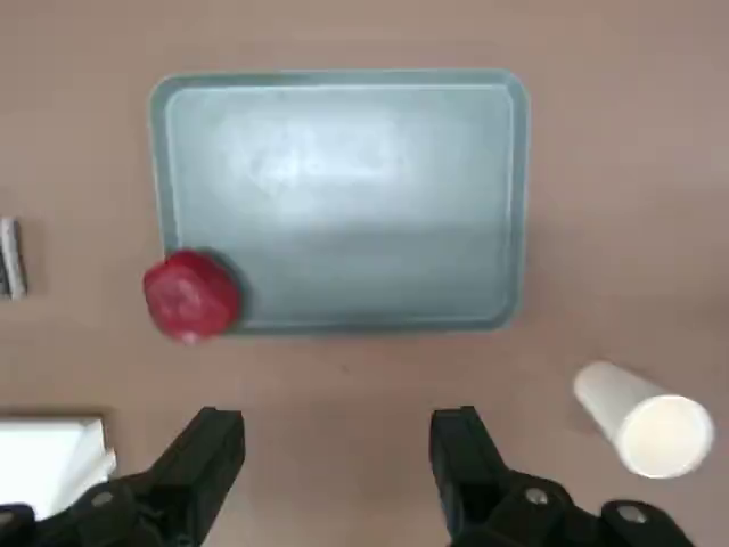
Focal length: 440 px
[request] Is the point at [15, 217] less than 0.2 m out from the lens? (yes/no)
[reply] no
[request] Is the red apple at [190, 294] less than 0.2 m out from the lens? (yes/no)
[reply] no
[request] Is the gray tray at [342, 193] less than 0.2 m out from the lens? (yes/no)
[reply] no
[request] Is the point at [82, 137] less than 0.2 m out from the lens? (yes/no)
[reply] no
